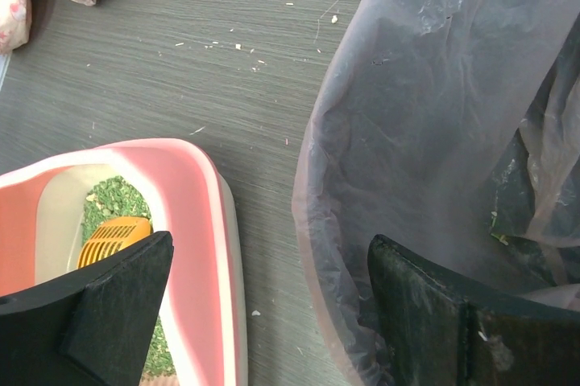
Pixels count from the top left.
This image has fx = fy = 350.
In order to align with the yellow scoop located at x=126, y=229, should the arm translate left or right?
left

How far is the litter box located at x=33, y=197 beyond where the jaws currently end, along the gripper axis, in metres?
about 0.178 metres

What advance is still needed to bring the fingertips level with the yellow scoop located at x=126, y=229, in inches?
about 6.4 inches

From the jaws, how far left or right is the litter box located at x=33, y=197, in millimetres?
279 millimetres left

